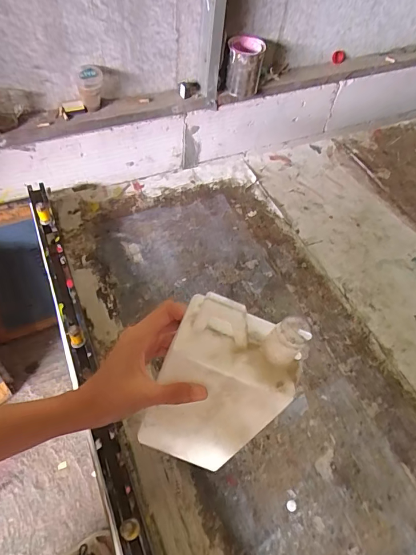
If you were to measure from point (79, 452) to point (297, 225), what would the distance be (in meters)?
0.946

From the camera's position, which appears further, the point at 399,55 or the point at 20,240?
the point at 399,55

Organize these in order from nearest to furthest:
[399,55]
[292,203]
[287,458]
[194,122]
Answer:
1. [287,458]
2. [292,203]
3. [194,122]
4. [399,55]

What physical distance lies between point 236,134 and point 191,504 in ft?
3.851

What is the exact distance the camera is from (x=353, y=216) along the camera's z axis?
69.0cm

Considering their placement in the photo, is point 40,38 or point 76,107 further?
point 76,107

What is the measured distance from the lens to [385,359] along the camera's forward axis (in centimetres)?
52.8

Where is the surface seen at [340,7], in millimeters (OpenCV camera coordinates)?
(431, -876, 1238)

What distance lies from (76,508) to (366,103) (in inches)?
68.15

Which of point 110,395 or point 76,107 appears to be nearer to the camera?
point 110,395

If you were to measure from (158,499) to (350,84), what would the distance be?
4.903 feet

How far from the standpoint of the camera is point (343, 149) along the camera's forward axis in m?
0.807

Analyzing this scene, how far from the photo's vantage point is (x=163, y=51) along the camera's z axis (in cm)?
106.9

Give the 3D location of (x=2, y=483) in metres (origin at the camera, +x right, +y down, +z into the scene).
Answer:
(-0.580, 0.580, 1.078)

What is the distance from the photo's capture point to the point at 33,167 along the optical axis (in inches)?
41.52

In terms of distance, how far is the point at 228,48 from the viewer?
3.712ft

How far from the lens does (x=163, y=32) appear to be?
1.026 m

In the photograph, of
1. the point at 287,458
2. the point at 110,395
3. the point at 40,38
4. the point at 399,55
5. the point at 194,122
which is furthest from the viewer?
the point at 399,55

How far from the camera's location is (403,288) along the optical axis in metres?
0.604

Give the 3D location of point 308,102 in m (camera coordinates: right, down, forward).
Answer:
(0.364, -0.632, 1.377)

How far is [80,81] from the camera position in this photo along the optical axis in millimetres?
971

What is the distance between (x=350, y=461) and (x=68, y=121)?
1.017m

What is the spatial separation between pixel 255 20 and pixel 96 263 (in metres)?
0.979
